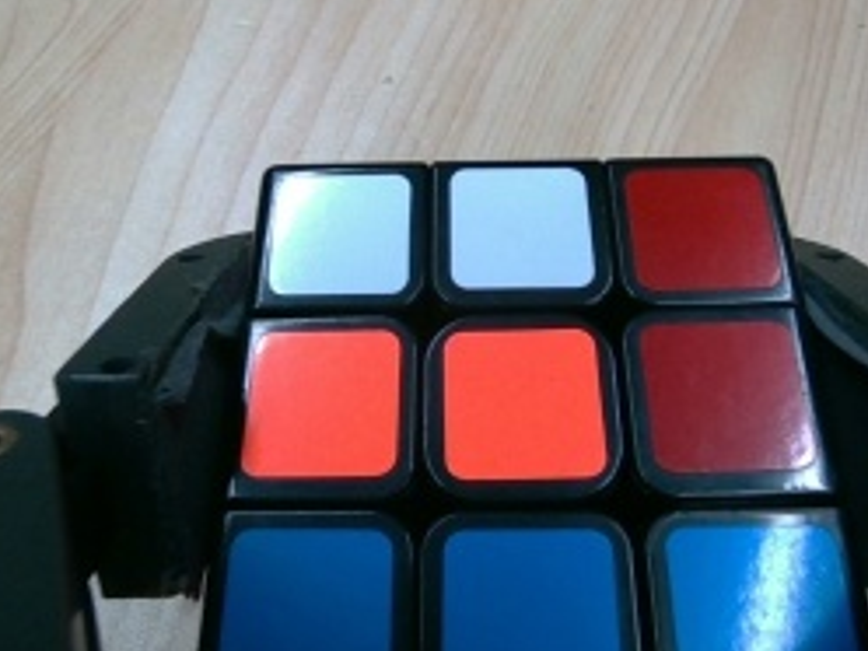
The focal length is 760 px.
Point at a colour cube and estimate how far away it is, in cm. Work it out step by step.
Position in the image: (537, 544)
Opposite edges: (243, 439), (820, 439)
Size in the image = 820 − 243 = 577 px
Actual size ≈ 5.8 cm
Distance from the camera = focal length × actual size ÷ size in the image = 760 × 5.8 ÷ 577 = 7.6 cm
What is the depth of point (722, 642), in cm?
6.7
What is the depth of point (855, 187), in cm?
14.5
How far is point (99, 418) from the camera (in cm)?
7.0
